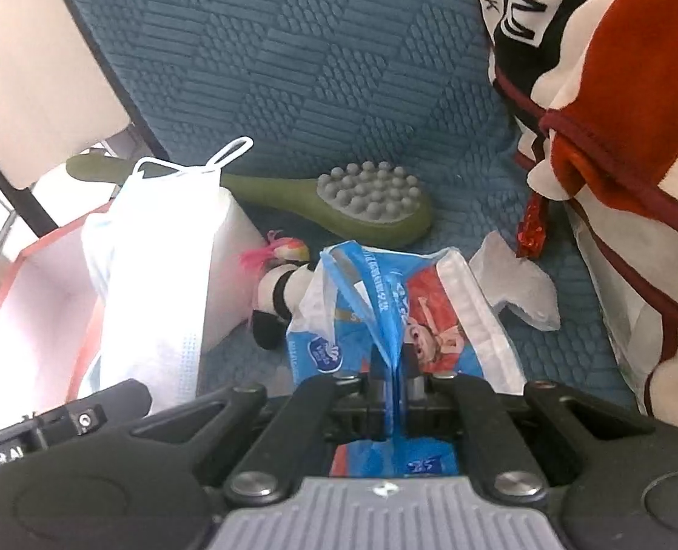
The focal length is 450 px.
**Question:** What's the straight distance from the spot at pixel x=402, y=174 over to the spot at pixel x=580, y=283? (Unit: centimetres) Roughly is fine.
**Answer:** 19 cm

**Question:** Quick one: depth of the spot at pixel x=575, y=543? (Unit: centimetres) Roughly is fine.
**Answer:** 4 cm

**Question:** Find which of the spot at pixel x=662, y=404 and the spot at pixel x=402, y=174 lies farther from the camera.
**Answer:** the spot at pixel x=402, y=174

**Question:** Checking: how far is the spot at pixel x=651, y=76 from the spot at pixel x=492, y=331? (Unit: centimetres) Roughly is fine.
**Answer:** 14 cm

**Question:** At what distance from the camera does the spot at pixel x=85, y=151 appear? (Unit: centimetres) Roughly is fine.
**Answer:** 49 cm

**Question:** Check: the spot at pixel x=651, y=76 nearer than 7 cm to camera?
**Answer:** no

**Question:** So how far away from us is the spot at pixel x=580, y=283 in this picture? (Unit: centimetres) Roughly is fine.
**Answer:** 31 cm

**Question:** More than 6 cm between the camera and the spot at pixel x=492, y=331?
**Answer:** yes

